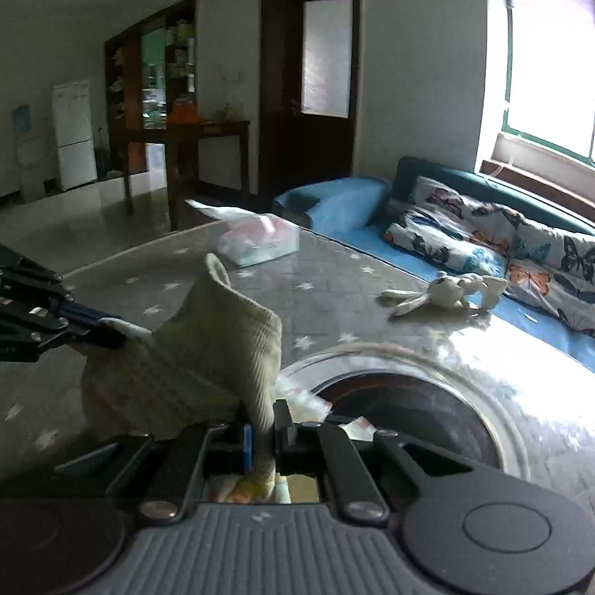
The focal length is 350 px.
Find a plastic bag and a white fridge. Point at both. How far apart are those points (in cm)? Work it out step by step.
Plastic bag: at (257, 238), depth: about 58.3 cm
White fridge: at (71, 112), depth: about 336.6 cm
Offset across the image: about 348.4 cm
Depth offset = 336.6 - 58.3 = 278.3 cm
Distance = sqrt(offset across the image^2 + depth offset^2) = sqrt(348.4^2 + 278.3^2) = 445.9 cm
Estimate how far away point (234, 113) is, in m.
2.479
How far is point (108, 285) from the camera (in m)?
0.547
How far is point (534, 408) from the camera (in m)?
0.335
